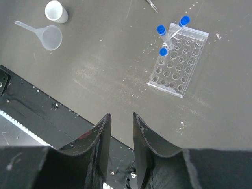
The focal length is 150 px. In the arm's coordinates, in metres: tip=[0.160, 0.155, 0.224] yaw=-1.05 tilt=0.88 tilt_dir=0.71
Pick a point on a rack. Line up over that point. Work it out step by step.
Rack: pixel (177, 67)
Where the gripper would land: (143, 102)
Error right in the picture ≈ 0.075 m
Error up in the picture ≈ 0.080 m
Picture right, in the arm's axes = (cos(yaw), sin(yaw)) = (cos(-1.05), sin(-1.05)) = (0.498, -0.867)
Picture up, in the arm's axes = (-sin(yaw), cos(yaw)) = (0.867, 0.498)
Move = error right · picture right + error up · picture up = 0.075 · (0.498, -0.867) + 0.080 · (0.867, 0.498) = (0.107, -0.025) m
New position = tip + move = (0.160, 0.155) + (0.107, -0.025) = (0.267, 0.130) m
Distance to move = √(0.107² + (-0.025)²) = 0.110 m
Lined up before the move (within 0.02 m)? 0.110 ≥ 0.02, so no
